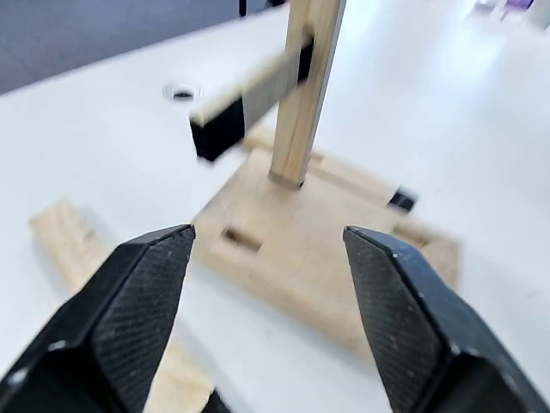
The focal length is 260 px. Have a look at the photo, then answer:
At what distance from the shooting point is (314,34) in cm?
16.1

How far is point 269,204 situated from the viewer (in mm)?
229

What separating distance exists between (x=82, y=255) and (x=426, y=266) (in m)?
0.218

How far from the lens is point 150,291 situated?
0.068 m

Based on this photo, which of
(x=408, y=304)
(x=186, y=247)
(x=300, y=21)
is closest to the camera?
(x=408, y=304)

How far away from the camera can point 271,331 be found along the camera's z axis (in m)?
0.188

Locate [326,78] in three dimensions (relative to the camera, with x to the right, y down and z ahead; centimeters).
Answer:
(3.7, -9.9, 18.2)

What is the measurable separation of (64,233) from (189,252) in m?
0.161

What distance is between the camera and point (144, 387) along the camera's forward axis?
0.216 ft

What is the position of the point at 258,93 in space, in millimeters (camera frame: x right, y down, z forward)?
(-9, -69, 141)

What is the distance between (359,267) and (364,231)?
1.3 centimetres

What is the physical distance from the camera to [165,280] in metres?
0.077

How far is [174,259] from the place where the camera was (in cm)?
8.4

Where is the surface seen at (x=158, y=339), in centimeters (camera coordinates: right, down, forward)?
(-3.2, 3.3, 7.2)

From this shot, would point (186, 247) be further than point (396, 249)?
Yes

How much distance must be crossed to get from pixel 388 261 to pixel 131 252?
0.218 feet

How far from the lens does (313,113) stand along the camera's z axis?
0.636ft

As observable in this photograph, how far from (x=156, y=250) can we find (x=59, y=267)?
17.4 centimetres

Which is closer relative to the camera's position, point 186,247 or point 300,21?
point 186,247

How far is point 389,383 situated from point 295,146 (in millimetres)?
184

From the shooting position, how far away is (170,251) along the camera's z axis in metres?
0.082

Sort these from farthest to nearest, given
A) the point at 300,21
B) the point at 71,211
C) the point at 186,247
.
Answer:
the point at 71,211 > the point at 300,21 > the point at 186,247

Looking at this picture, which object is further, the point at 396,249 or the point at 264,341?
the point at 264,341
